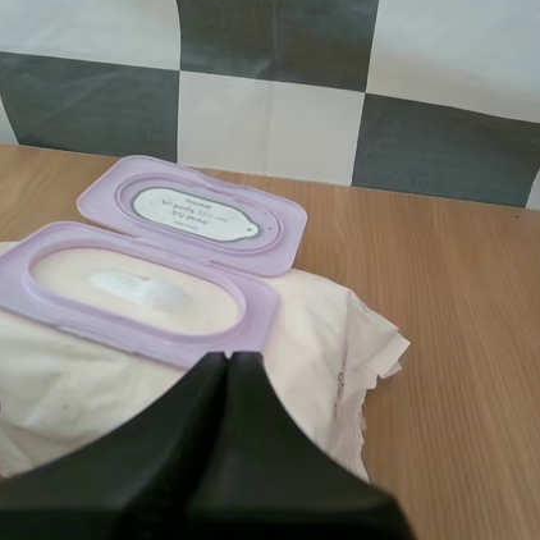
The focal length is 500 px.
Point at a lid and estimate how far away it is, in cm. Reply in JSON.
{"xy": [247, 229], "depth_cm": 23.9}
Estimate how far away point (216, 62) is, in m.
0.405
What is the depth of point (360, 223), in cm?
39.3
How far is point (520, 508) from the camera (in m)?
0.216
